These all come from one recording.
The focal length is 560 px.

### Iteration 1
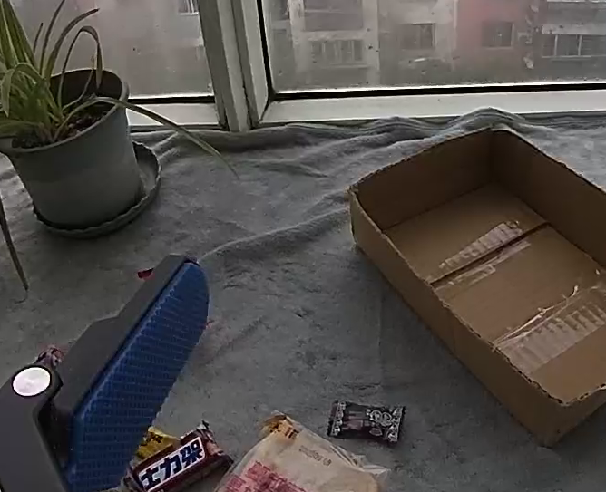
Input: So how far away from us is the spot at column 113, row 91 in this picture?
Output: 20.7 inches

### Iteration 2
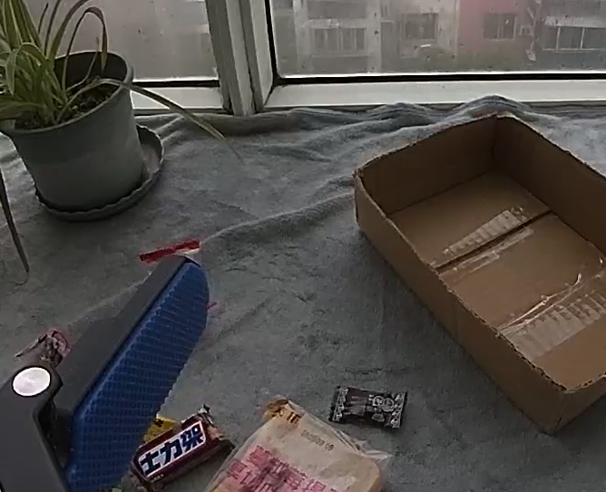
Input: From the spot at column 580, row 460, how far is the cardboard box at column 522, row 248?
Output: 7.6 inches
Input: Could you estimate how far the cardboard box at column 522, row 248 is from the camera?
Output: 17.4 inches
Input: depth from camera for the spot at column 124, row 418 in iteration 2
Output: 3.6 inches
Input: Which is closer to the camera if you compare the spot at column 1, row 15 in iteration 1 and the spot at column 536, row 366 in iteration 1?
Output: the spot at column 536, row 366 in iteration 1
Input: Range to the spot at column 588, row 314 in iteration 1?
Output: 15.3 inches
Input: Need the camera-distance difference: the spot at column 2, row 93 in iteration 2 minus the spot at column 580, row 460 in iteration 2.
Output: 5.7 inches
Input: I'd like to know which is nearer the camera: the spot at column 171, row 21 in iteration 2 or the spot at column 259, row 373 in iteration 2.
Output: the spot at column 259, row 373 in iteration 2
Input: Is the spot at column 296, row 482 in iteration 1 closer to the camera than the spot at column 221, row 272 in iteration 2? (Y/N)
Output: Y
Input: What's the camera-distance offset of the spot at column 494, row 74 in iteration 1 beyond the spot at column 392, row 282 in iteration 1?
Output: 5.8 inches
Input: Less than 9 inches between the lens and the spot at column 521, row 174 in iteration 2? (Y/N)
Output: N
